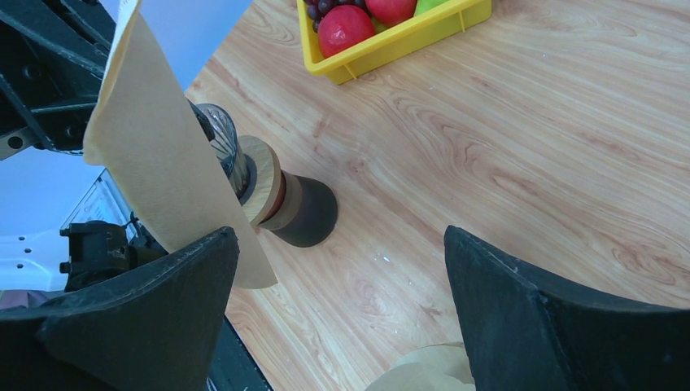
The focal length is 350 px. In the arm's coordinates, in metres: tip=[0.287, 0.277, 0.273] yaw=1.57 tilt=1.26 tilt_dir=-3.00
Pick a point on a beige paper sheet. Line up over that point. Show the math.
Beige paper sheet: pixel (145, 138)
Spot straight below the gripper: (440, 286)
Error right in the image ≈ -0.038 m
Error up in the image ≈ 0.024 m
Image right, in the arm's axes = (cos(yaw), sin(yaw)) = (cos(1.57), sin(1.57)) = (0.001, 1.000)
Image up, in the arm's axes = (-sin(yaw), cos(yaw)) = (-1.000, 0.001)
Move = error right × image right + error up × image up = -0.038 × (0.001, 1.000) + 0.024 × (-1.000, 0.001) = (-0.024, -0.038) m
New position = tip + move = (0.287, 0.277) + (-0.024, -0.038) = (0.263, 0.239) m
Distance to move = √((-0.024)² + (-0.038)²) = 0.045 m
Lined up before the move (within 0.02 m)? 0.045 ≥ 0.02, so no
